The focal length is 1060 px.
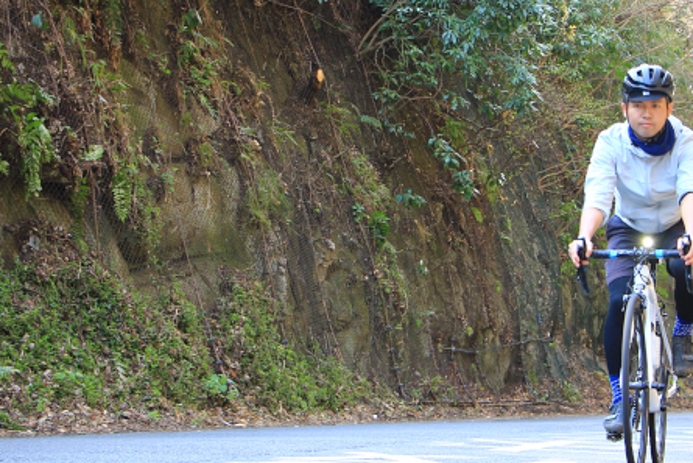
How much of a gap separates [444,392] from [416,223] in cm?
270

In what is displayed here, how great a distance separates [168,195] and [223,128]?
151 cm

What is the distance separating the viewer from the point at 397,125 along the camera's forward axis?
53.6 feet

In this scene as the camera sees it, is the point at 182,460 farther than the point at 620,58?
No

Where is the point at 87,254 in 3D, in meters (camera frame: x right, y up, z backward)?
(-2.58, -0.23, -10.84)

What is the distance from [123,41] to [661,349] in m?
8.41

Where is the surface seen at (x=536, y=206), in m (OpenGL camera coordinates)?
(3.76, 0.49, -20.83)

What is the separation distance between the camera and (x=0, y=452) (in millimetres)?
6170

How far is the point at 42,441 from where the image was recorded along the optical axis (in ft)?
23.7

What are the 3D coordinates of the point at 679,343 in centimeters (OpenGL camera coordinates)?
(197, -66, -619)

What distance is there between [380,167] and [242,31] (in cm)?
301

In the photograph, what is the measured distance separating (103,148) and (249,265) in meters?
2.50

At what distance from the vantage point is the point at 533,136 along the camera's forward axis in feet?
63.9

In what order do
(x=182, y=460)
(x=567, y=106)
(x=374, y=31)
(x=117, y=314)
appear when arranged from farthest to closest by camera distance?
(x=567, y=106) > (x=374, y=31) > (x=117, y=314) > (x=182, y=460)

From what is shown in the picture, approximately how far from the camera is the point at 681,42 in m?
23.6

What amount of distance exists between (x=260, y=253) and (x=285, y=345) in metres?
1.21

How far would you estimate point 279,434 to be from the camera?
8681mm

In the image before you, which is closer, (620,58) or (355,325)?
(355,325)

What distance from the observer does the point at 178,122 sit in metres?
12.6

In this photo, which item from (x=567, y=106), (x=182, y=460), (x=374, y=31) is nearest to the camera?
(x=182, y=460)

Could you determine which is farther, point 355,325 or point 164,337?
point 355,325

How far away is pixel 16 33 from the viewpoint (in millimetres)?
10885

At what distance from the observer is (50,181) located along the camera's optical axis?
35.6ft
